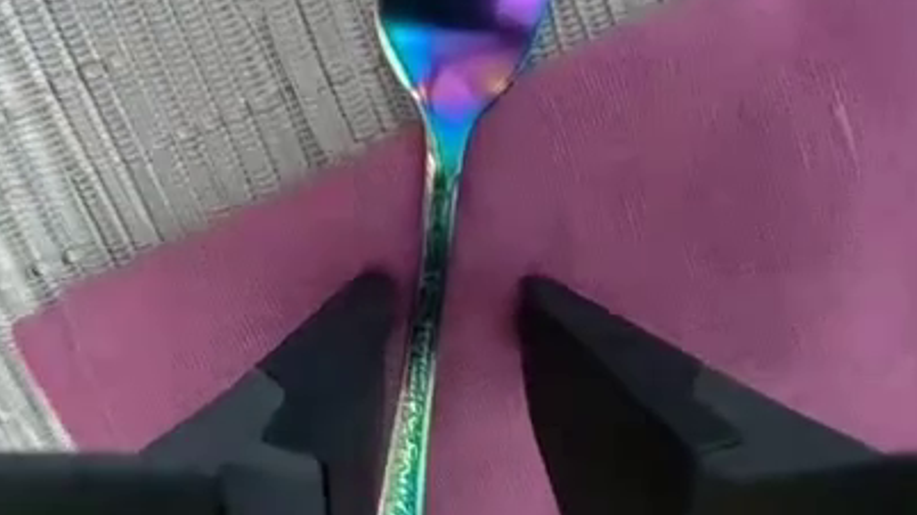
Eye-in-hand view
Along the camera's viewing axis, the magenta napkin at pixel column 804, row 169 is 0.117m out.
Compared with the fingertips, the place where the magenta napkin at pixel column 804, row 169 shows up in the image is higher.
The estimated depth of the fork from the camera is 0.101m.
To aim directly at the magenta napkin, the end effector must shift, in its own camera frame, up.
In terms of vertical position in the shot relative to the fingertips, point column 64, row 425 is further down.
